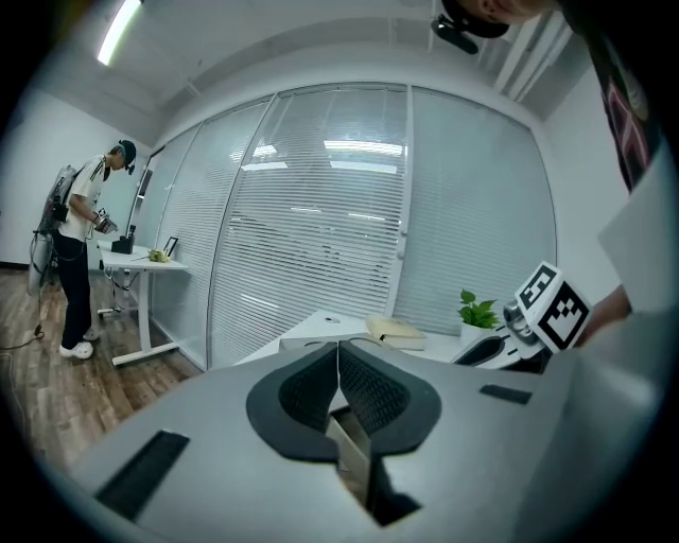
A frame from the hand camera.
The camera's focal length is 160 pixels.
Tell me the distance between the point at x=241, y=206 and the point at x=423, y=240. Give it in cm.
approx. 107.9 centimetres
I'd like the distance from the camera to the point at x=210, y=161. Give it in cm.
approx. 101.9 centimetres
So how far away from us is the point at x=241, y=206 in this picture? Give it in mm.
approx. 904 millimetres
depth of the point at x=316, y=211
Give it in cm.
approx. 79.6 centimetres
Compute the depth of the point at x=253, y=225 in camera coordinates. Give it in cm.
approx. 87.1 centimetres
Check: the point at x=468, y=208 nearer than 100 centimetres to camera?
yes
